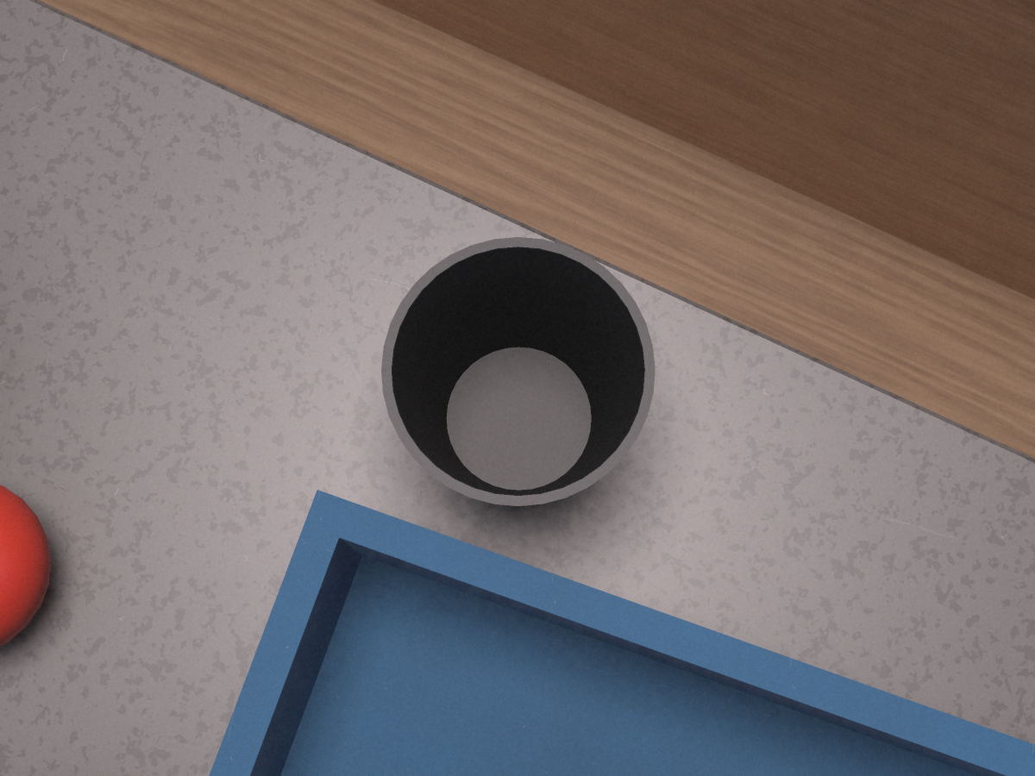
Relative to the camera, the cup at (517, 371) sits at a depth of 57.5 cm.
The camera sees the surface at (335, 571) at a depth of 51.1 cm.
The camera's distance to the surface at (843, 193) is greater than its distance to the surface at (152, 147) by 77.3 cm.
